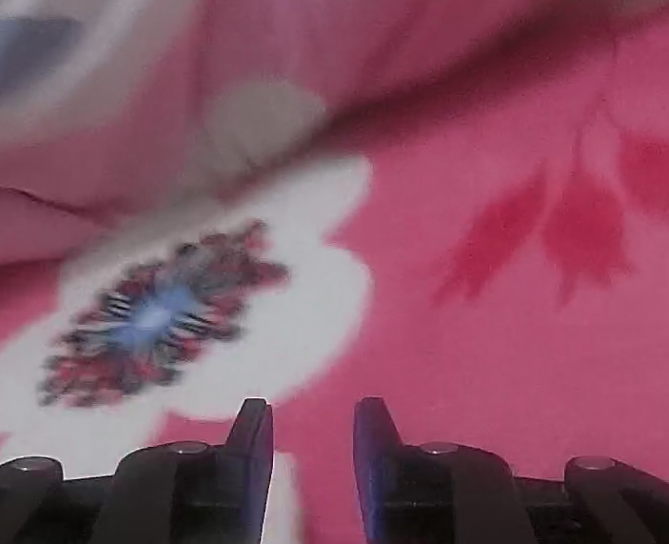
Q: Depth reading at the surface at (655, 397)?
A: 7.7 inches
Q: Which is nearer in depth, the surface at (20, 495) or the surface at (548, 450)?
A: the surface at (20, 495)
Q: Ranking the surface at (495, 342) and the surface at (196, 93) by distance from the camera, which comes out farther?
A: the surface at (196, 93)
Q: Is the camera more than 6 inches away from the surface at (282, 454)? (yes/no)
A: yes
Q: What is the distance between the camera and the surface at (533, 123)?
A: 13.6 inches
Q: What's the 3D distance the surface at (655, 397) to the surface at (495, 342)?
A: 2.5 inches
